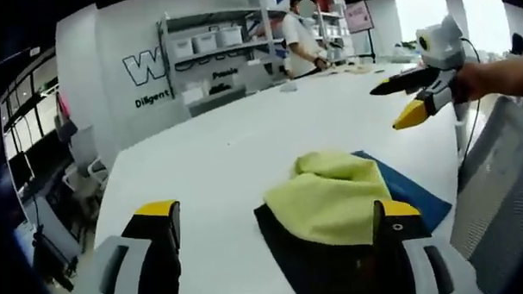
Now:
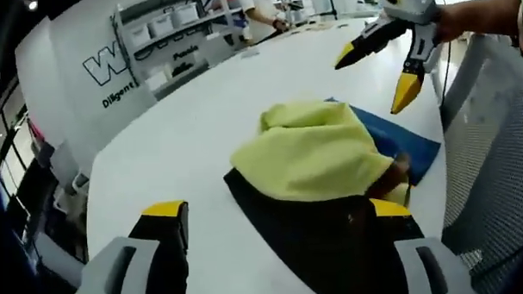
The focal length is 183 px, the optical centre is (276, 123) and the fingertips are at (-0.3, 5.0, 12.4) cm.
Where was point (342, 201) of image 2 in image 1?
[356, 247]
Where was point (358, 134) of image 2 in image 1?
[379, 193]
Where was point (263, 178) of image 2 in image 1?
[291, 218]
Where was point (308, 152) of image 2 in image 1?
[333, 202]
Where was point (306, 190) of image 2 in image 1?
[327, 234]
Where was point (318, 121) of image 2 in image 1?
[346, 175]
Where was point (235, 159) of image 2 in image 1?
[267, 197]
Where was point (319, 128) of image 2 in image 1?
[347, 182]
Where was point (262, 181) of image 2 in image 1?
[290, 221]
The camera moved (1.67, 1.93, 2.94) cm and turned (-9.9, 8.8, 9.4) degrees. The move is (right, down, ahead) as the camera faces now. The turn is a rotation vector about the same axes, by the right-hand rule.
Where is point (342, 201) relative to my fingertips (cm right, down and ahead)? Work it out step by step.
Same point in image 1: (356, 247)
Lens distortion: too large to triangulate
Estimated depth ≈ 17.9 cm
Right of the camera ≈ 7.2 cm
Down from the camera ≈ 8.5 cm
Offset = (right, down, depth) - fingertips = (7.2, 8.5, 17.9) - (-0.3, 5.0, 12.4) = (7.5, 3.5, 5.5) cm
Would the fingertips close on that exact spot? no
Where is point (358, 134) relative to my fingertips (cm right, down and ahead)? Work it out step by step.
Same point in image 1: (379, 193)
Lens distortion: too large to triangulate
Estimated depth ≈ 17.5 cm
Right of the camera ≈ 8.4 cm
Down from the camera ≈ 1.2 cm
Offset = (right, down, depth) - fingertips = (8.4, 1.2, 17.5) - (-0.3, 5.0, 12.4) = (8.7, -3.8, 5.1) cm
Would the fingertips close on that exact spot? no
